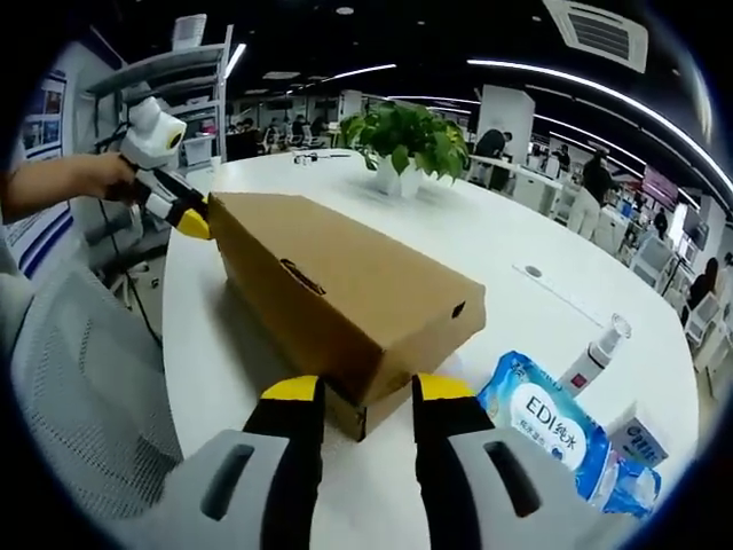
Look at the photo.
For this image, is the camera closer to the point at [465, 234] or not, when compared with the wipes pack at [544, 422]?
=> No
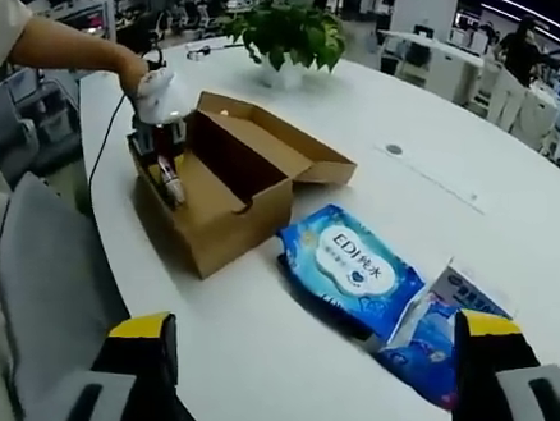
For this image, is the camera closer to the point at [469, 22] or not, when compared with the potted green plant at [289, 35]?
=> No
